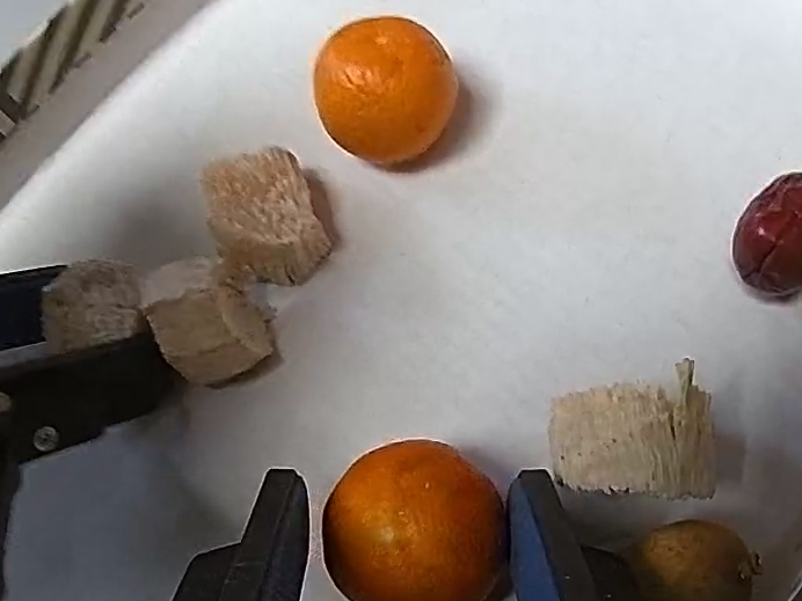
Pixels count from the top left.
Query: Swiping on a touchscreen showing this image from the dark date-like fruit located at 785,228 straight over to the orange located at 386,87, would the swipe go left or right?
Result: left
Query: An arrow drawn on the photo from the orange located at 386,87 to the dark date-like fruit located at 785,228 points which way horizontally, right or left?
Result: right
Query: If you pan a magnifier downward starting at the photo's top edge, which of the dark date-like fruit located at 785,228 or the orange located at 386,87 does it pass over first?
Result: the orange
